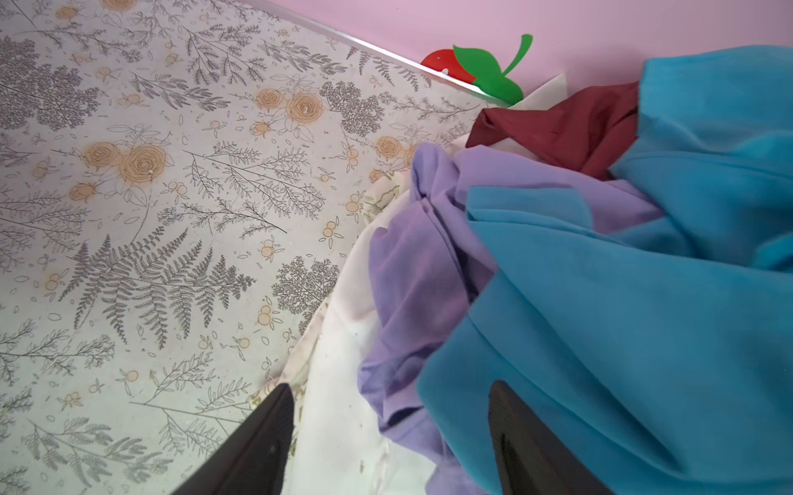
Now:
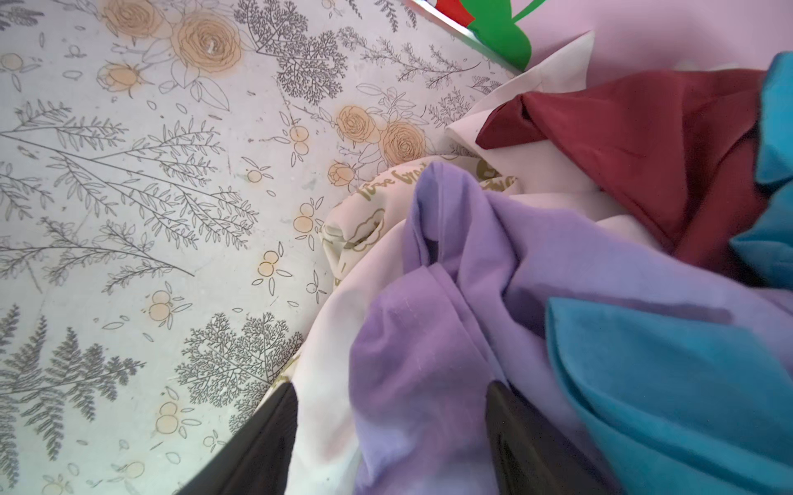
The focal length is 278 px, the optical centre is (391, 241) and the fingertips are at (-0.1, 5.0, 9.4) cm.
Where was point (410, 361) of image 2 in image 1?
[400, 240]
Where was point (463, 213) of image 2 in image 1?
[435, 166]
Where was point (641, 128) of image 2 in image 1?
[566, 119]
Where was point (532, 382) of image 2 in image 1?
[462, 236]
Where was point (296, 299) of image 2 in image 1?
[345, 252]
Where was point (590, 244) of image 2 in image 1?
[497, 163]
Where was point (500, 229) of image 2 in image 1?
[453, 167]
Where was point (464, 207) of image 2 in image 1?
[436, 163]
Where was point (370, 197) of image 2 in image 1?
[391, 178]
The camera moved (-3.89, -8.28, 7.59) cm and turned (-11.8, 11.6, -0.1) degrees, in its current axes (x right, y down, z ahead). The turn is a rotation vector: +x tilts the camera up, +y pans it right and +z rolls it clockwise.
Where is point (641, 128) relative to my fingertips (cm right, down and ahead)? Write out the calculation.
In image 1: (566, 119)
Lens distortion: small
With the camera's turn undone = (566, 119) rotated by (11.8, -11.6, 0.1) degrees = (510, 61)
Shift in x = 510 - 641 = -131 px
Pixels from centre = 510 - 391 = 119 px
Depth = (focal length * move right - pixels from centre * move ahead) / shift = (278 * (-3.89) - 119 * 7.59) / (-131) = (-1081.42 - 903.21) / (-131) = -1984.63 / (-131) = 15.1 cm
Right of the camera: about 13.6 cm
Down from the camera: about -5.8 cm
From the fingertips = (right, down, depth) - fingertips = (13.6, -5.8, 15.1) - (-0.1, 5.0, 9.4) = (13.7, -10.8, 5.7) cm
Is that point where the fingertips would close? no
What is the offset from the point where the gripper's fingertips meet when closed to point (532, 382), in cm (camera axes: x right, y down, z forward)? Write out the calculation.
In image 1: (462, 236)
Lens distortion: small
With the camera's turn undone = (462, 236) rotated by (11.8, -11.6, 0.1) degrees = (405, 179)
Shift in y = 179 - 382 = -203 px
Pixels from centre = 179 - 241 = -62 px
Depth = (focal length * move down - pixels from centre * move ahead) / shift = (278 * (-8.28) - (-62) * 7.59) / (-203) = (-2301.84 - (-470.58)) / (-203) = -1831.26 / (-203) = 9.0 cm
Right of the camera: about 4.6 cm
Down from the camera: about 4.3 cm
From the fingertips = (right, down, depth) - fingertips = (4.6, 4.3, 9.0) - (-0.1, 5.0, 9.4) = (4.7, -0.7, -0.4) cm
Is that point where the fingertips would close? maybe
